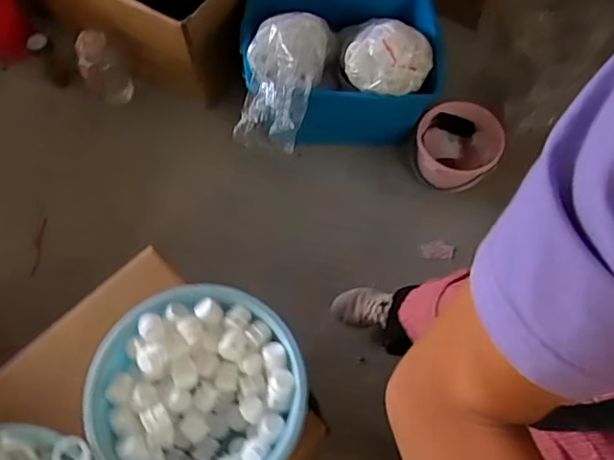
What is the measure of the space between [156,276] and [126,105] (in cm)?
89.7

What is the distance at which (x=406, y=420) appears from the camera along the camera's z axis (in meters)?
0.302

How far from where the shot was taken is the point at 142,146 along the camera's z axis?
1.969 m

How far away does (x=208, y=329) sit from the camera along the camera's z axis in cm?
101.1

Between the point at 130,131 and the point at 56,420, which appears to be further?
the point at 130,131

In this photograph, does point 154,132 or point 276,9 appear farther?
point 154,132

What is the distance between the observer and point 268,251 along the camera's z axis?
7.483 feet

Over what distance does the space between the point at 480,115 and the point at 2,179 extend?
1.573 m

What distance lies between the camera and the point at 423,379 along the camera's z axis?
0.294 meters

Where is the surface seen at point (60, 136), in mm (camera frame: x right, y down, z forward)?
(-826, -314, 1877)

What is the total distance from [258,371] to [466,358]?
755 millimetres

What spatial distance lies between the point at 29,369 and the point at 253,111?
0.739m

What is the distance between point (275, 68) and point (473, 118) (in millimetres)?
645

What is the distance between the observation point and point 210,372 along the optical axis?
1004mm

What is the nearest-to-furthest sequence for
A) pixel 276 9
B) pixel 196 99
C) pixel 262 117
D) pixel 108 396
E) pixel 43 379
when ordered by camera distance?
pixel 108 396
pixel 43 379
pixel 262 117
pixel 276 9
pixel 196 99

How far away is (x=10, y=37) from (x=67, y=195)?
0.539 m

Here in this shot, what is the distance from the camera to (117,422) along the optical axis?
0.937m

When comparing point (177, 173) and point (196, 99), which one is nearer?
point (196, 99)

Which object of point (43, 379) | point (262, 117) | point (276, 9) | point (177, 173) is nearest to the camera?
point (43, 379)

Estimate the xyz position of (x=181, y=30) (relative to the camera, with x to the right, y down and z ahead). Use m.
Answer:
(-0.338, -0.541, 1.508)

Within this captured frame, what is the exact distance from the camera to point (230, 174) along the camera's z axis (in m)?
2.086

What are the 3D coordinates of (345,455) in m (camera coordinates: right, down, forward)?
(0.087, 0.505, 1.253)

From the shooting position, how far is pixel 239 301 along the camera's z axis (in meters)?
1.017
